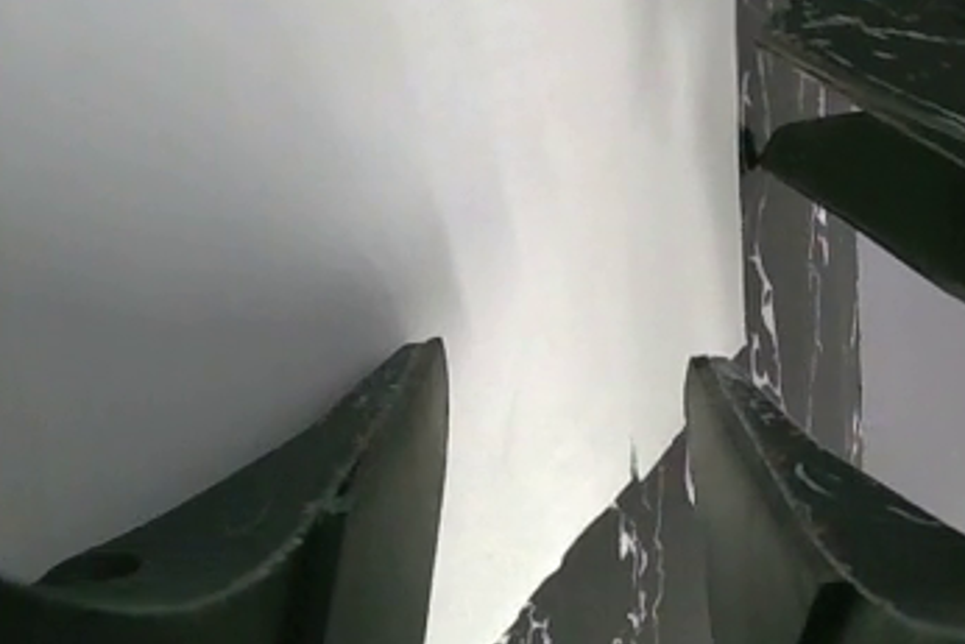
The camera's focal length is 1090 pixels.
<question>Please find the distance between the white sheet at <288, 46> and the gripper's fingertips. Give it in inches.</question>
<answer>It's 2.3 inches.</answer>
